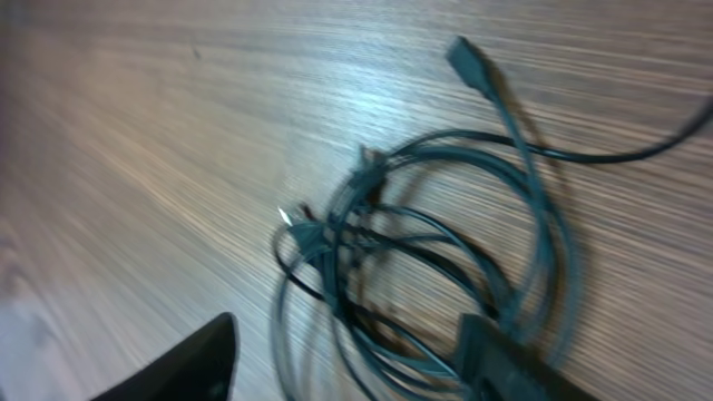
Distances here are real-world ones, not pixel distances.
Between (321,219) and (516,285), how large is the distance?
0.11 meters

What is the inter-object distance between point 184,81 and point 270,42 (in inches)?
3.85

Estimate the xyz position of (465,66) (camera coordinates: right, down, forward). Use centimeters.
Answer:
(5.3, -6.3, 16.9)

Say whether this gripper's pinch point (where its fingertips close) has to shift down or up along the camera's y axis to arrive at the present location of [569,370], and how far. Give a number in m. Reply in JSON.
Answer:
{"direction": "down", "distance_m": 0.035}

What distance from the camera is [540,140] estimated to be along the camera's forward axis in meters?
0.15

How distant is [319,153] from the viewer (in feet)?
0.72

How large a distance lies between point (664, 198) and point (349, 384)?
0.567 feet

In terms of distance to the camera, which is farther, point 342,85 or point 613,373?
point 342,85

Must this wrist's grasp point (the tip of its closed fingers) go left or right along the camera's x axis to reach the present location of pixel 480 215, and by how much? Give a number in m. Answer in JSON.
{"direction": "right", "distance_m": 0.060}

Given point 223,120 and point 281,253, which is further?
point 223,120

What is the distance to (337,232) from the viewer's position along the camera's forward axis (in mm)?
201

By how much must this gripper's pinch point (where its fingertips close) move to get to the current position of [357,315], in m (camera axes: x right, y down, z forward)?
(0.002, 0.030, 0.105)

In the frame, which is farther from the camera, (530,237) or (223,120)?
(223,120)

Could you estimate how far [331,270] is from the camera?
201 millimetres

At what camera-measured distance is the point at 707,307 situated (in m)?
0.13

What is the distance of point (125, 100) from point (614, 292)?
40.4 cm

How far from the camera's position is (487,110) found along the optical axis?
0.17m

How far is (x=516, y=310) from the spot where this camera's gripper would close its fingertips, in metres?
0.10

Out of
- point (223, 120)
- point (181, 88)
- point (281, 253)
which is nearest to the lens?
point (281, 253)

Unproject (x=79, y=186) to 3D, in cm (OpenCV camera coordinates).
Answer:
(-30.2, -1.4, 39.5)

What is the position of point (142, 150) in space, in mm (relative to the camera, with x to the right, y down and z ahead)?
(-192, -44, 327)

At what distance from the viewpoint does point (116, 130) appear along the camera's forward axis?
1.161 ft

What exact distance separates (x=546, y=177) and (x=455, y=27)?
8.5cm

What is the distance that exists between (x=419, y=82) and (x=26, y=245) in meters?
0.57

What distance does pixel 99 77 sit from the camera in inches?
14.80

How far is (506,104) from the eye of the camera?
16.3 cm

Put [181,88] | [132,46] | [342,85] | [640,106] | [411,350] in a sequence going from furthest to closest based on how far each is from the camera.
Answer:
1. [132,46]
2. [181,88]
3. [342,85]
4. [411,350]
5. [640,106]
